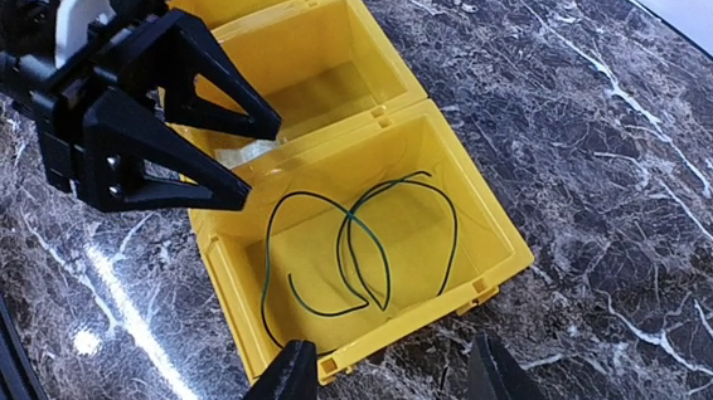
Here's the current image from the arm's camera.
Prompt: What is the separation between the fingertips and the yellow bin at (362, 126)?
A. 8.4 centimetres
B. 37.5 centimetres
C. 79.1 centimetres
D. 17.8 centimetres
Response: D

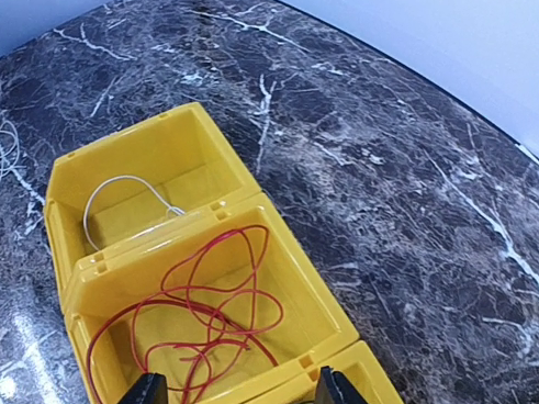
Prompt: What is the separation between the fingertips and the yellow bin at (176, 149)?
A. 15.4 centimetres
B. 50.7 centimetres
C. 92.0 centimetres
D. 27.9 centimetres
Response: D

